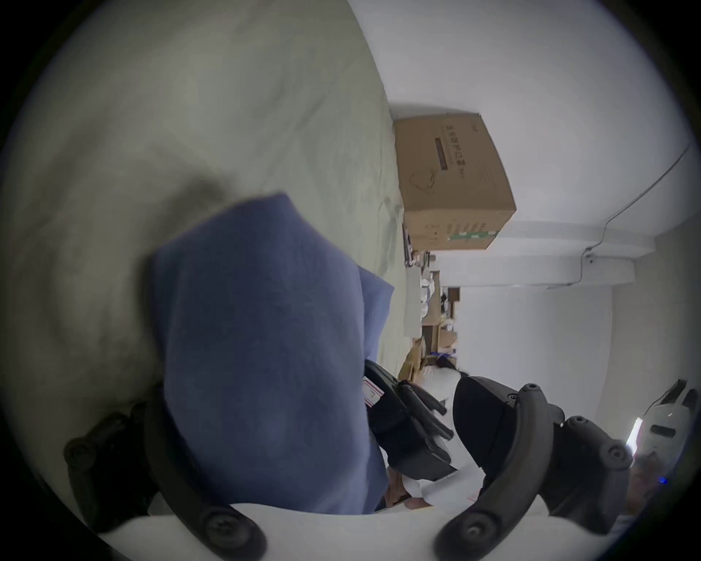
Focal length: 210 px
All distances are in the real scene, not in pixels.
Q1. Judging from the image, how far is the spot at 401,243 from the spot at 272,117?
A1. About 25.6 inches

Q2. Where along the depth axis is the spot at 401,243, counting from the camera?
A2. About 27.6 inches

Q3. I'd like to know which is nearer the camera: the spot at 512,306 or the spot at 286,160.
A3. The spot at 286,160

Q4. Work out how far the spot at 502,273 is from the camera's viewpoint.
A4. About 102.9 inches

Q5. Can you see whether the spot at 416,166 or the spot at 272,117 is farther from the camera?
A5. The spot at 416,166

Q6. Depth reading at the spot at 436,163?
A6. About 30.1 inches

